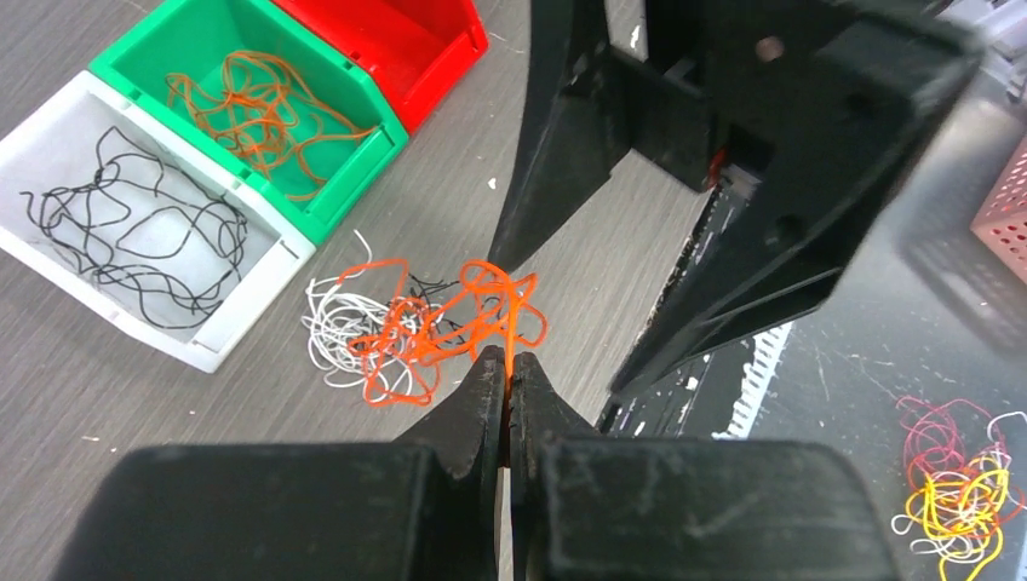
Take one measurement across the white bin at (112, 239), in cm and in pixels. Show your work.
Actual size ≈ 12.1 cm
Edge pixels: (82, 302), (192, 147)
Size in the image = √((192 - 82)² + (302 - 147)²) = 190 px
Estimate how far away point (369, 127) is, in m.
0.44
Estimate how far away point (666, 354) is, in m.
0.16
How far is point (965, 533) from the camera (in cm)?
51.2
